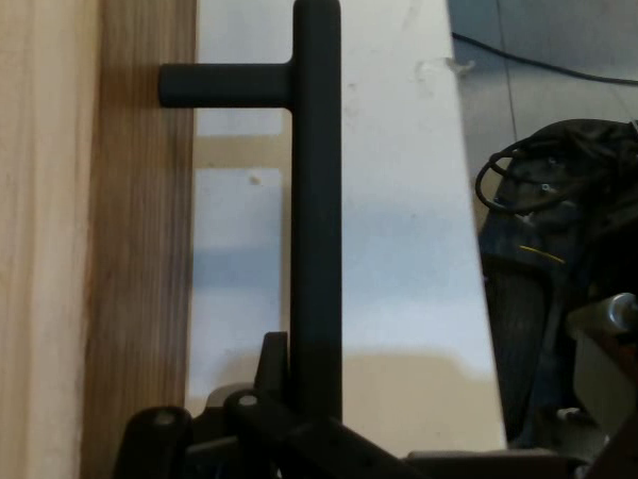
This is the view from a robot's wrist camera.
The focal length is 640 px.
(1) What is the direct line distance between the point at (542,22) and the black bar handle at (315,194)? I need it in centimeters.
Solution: about 92.8 centimetres
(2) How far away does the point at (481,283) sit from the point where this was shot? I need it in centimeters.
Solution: about 25.2 centimetres
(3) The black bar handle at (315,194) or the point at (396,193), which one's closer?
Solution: the black bar handle at (315,194)
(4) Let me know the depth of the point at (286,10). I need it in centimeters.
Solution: about 27.5 centimetres
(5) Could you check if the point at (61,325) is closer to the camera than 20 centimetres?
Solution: yes
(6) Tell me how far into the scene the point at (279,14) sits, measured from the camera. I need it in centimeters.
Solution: about 27.5 centimetres
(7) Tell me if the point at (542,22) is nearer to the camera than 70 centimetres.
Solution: no
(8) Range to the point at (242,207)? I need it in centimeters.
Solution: about 26.0 centimetres
